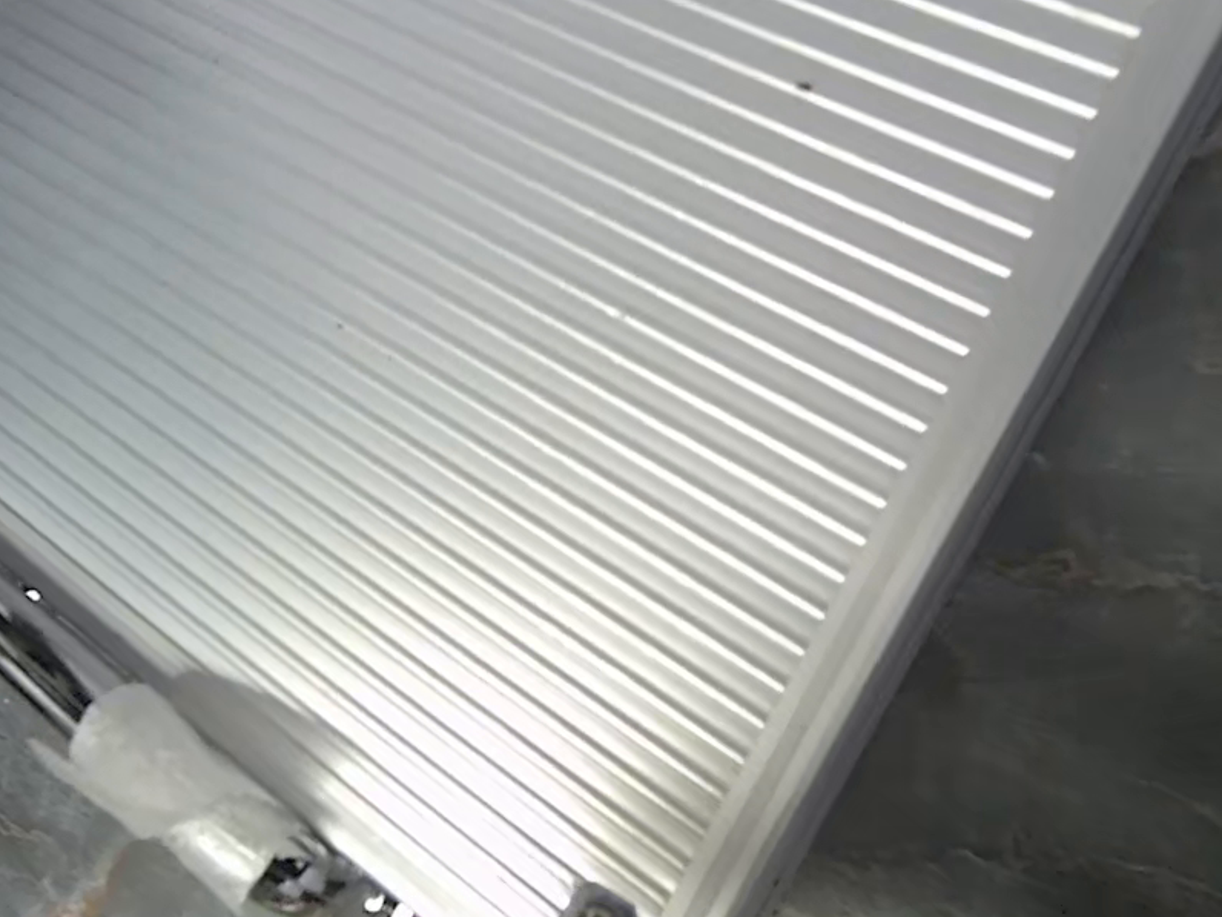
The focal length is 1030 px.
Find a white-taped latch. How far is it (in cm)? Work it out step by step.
Location: (178, 796)
Endpoints: (85, 712), (269, 879)
Size in the image = √((269 - 85)² + (879 - 712)²) = 248 px
Real size ≈ 3.5 cm
Distance = focal length · real size / size in the image = 1030 · 3.5 / 248 = 14.5 cm
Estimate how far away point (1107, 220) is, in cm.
12.1
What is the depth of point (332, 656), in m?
0.151
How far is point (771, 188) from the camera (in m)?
0.135
